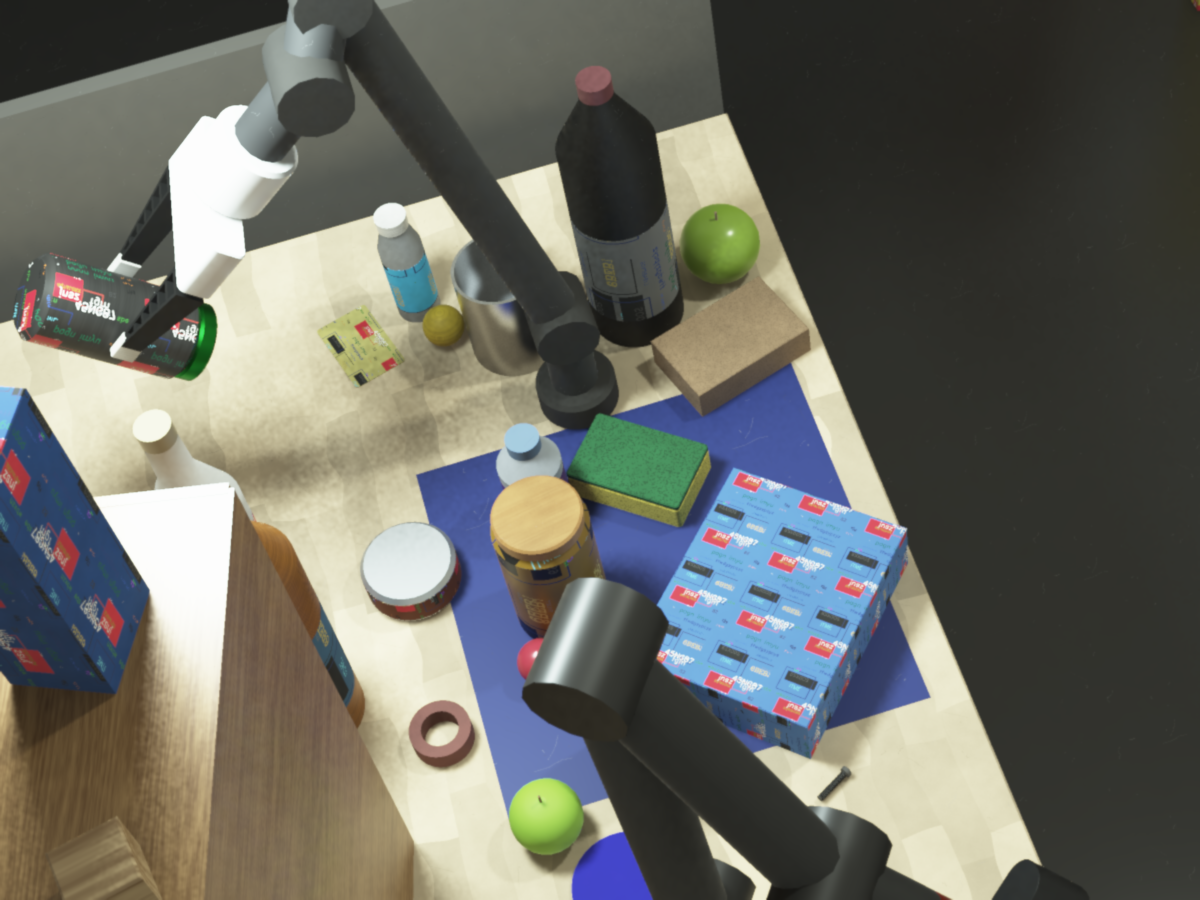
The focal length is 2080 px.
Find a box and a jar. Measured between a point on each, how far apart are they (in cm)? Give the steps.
Box: at (778, 607), depth ≈ 170.3 cm
Jar: at (542, 546), depth ≈ 165.4 cm
Difference in the image plane ≈ 19.9 cm
Depth difference = 170.3 − 165.4 = 4.9 cm
Distance = √(difference in the image plane² + depth difference²) = √(19.9² + 4.9²) = 20.5 cm
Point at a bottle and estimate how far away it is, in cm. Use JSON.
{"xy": [405, 263], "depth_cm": 192.8}
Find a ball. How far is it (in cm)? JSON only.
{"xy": [443, 325], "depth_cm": 194.8}
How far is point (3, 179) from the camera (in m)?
2.011
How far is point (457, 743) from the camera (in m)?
1.716
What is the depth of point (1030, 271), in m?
3.005
